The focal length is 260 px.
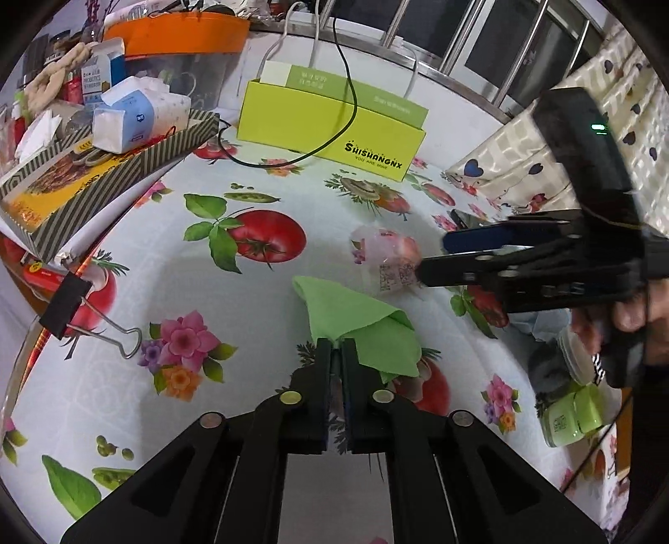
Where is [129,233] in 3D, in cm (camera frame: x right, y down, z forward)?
(-16.9, -3.9, 16.2)

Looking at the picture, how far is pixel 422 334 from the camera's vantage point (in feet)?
0.629

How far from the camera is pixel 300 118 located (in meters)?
0.307

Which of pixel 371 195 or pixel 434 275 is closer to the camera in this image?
pixel 434 275

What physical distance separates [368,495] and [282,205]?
248 millimetres

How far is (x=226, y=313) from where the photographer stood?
15.3 centimetres

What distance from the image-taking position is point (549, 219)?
0.458 feet

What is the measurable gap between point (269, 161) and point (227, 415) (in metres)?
0.293

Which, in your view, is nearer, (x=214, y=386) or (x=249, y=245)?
(x=214, y=386)

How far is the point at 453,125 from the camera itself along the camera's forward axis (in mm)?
447

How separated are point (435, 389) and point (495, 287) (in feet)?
0.304

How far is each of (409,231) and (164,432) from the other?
11.56 inches

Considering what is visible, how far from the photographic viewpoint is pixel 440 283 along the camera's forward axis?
5.93 inches

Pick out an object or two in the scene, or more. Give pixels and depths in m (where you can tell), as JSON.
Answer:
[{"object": "binder clip", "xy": [67, 310]}, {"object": "yellow-green box", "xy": [330, 126], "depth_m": 0.317}, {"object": "bag", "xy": [387, 260]}, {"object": "folded green cloth", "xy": [356, 318], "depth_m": 0.135}]

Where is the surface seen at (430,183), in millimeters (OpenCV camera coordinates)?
(189, -188, 446)

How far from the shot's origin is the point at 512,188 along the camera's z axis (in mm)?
498

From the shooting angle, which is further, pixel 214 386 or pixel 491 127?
pixel 491 127

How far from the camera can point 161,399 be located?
10.5cm
